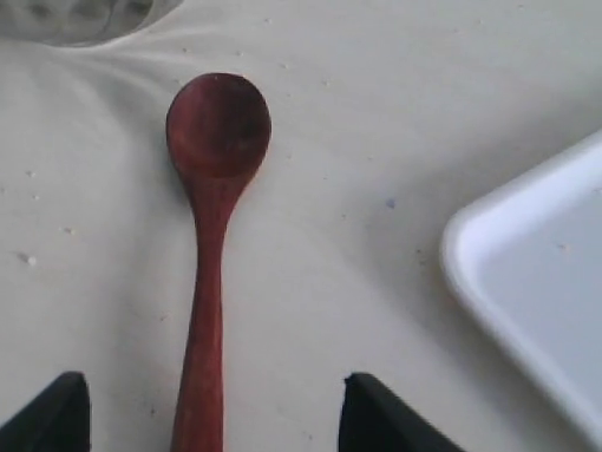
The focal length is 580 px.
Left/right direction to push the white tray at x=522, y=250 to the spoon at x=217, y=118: left.
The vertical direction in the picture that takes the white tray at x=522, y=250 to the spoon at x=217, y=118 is up.
